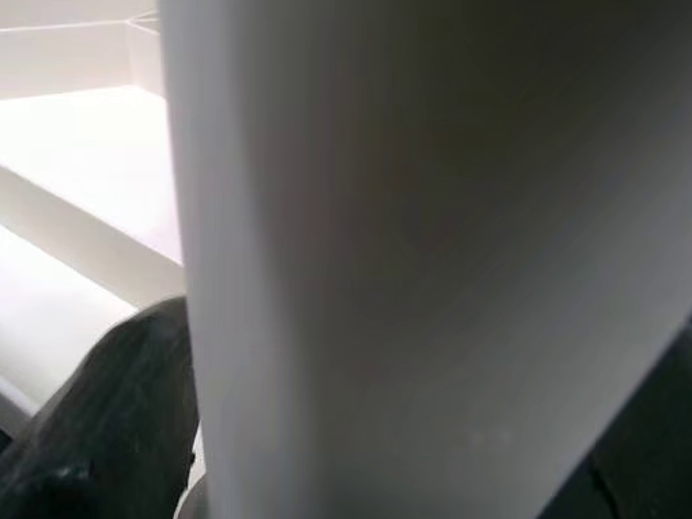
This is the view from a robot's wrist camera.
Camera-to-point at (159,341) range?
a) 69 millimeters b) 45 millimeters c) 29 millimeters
a
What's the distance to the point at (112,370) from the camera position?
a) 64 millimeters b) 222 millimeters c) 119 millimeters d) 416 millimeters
a
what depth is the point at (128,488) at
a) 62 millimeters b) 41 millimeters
a
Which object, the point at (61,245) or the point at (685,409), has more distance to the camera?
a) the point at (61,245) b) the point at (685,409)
a
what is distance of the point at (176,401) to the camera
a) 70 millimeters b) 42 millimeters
a
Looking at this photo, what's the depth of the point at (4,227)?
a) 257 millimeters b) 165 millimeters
b
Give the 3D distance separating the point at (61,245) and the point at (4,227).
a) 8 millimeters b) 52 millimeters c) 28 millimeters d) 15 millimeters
c
